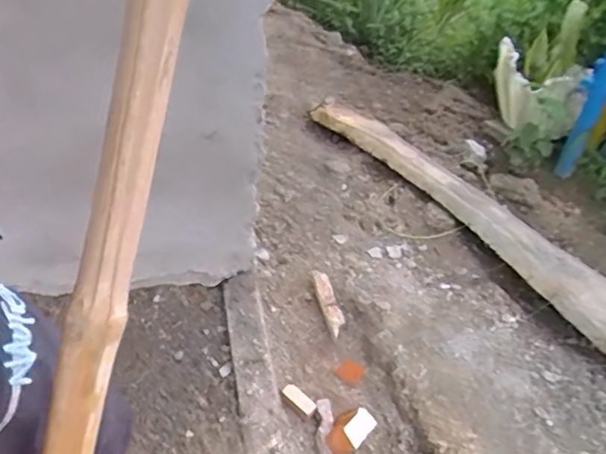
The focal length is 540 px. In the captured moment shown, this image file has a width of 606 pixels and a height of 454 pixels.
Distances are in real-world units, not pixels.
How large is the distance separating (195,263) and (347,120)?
3.685 feet

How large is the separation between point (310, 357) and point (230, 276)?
316mm

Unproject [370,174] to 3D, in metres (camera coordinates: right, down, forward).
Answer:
(0.266, -0.207, 2.120)

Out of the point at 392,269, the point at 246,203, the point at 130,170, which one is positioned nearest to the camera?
the point at 130,170

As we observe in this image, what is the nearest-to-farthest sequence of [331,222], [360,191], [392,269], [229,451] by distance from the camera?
[229,451]
[392,269]
[331,222]
[360,191]

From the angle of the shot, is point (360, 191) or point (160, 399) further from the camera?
point (360, 191)

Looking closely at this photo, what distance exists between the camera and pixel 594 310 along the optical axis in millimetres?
1409

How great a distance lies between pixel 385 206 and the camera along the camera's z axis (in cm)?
195.2

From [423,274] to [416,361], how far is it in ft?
1.19

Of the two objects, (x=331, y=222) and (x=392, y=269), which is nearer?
(x=392, y=269)

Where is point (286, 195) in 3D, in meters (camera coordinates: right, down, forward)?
(-0.060, -0.119, 2.021)

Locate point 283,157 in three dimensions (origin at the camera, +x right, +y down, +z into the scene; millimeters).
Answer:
(-81, -282, 2194)

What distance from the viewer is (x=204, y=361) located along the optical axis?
1399 millimetres

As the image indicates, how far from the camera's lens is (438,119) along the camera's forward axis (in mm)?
2596

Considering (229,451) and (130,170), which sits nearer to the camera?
(130,170)

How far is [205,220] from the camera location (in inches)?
55.65

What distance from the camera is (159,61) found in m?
0.38

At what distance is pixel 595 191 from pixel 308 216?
1210 millimetres

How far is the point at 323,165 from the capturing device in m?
2.16

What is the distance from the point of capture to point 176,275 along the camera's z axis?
4.901ft

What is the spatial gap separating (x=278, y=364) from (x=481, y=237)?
2.483 ft

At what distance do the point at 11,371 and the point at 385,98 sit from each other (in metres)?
2.45

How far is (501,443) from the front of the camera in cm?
122.3
